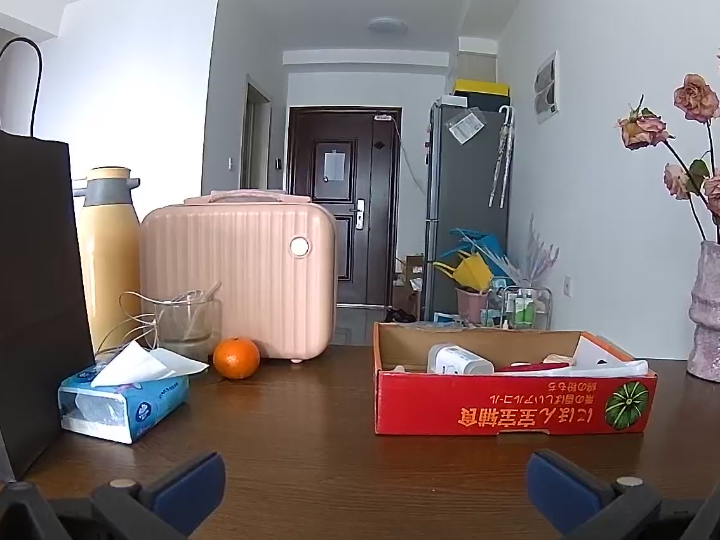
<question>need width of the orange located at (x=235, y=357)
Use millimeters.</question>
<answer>Approximately 66 millimeters.</answer>
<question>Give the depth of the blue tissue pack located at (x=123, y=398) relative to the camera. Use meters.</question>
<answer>Approximately 0.413 meters.</answer>
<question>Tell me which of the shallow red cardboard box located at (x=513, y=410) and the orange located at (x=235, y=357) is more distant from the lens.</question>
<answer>The orange.</answer>
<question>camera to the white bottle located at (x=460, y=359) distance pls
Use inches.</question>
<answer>Approximately 21.5 inches.</answer>
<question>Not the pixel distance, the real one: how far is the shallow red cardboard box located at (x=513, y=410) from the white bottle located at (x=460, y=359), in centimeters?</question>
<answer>Approximately 9.4 centimeters.</answer>
